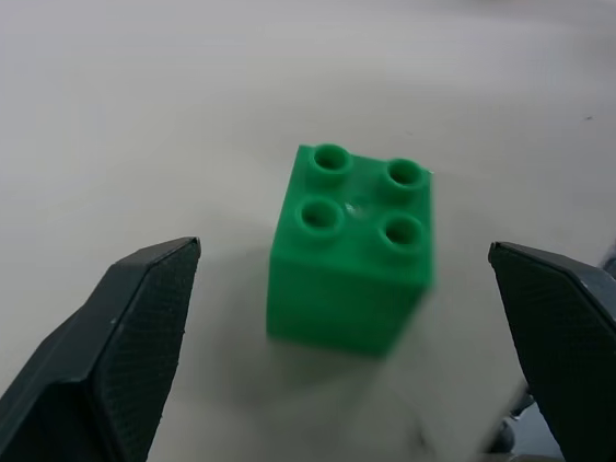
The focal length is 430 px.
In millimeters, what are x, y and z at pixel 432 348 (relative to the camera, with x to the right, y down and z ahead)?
(30, 29, 105)

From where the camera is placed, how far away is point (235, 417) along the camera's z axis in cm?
9.1

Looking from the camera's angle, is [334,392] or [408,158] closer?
[334,392]

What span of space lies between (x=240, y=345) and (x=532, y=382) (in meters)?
0.06

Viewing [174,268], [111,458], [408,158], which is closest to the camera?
[111,458]

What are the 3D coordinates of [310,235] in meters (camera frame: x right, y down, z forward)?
(0.000, 0.001, 0.086)

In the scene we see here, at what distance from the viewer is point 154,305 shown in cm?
7.4

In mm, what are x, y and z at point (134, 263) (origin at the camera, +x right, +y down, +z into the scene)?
(-31, 6, 77)

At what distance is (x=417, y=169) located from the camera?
9.4 cm

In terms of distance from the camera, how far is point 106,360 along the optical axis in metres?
0.06

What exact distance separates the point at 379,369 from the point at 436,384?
0.01 metres

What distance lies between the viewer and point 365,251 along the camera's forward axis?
85mm

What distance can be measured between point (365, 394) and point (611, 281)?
0.184 ft

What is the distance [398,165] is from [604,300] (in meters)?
0.05

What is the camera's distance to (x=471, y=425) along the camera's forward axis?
9.6 cm

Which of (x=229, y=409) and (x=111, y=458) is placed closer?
(x=111, y=458)

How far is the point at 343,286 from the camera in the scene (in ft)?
0.28

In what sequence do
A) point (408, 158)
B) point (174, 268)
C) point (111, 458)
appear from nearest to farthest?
point (111, 458)
point (174, 268)
point (408, 158)

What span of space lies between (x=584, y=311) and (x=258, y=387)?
67 millimetres

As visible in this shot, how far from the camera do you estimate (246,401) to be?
3.71 inches

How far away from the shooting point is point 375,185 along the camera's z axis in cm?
9.5

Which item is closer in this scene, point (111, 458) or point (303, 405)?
point (111, 458)
